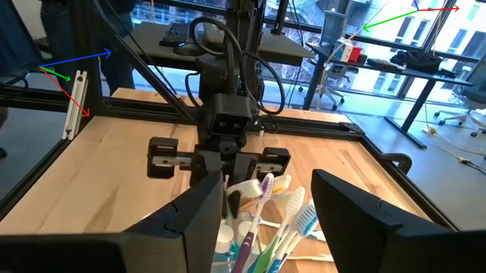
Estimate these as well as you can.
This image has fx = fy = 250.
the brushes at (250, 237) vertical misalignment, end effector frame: down by 5 inches
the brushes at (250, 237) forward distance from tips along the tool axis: 4 inches
